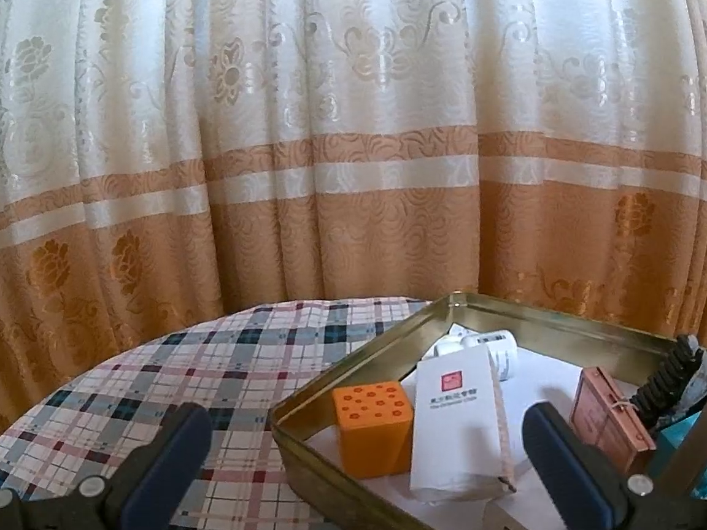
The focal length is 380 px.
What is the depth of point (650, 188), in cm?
47.6
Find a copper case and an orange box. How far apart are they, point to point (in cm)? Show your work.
Copper case: at (602, 417), depth: about 16.4 cm
Orange box: at (374, 417), depth: about 18.1 cm
Offset across the image: about 12.2 cm
Depth offset = 18.1 - 16.4 = 1.7 cm
Distance = sqrt(offset across the image^2 + depth offset^2) = sqrt(12.2^2 + 1.7^2) = 12.3 cm
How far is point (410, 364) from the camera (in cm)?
28.0
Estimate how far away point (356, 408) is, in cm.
18.8
